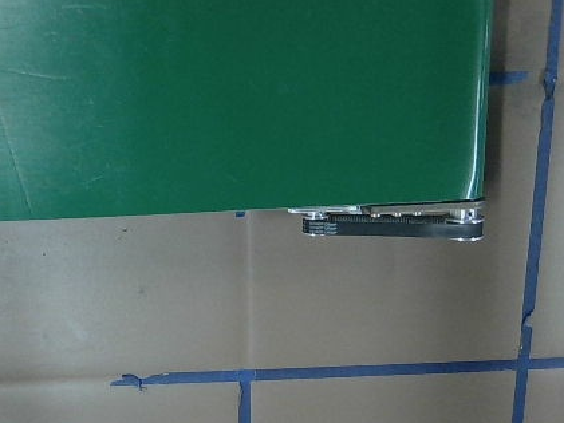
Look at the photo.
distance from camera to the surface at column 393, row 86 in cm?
40.8
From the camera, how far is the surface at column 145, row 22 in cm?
38.2
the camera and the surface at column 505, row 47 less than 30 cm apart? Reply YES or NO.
NO
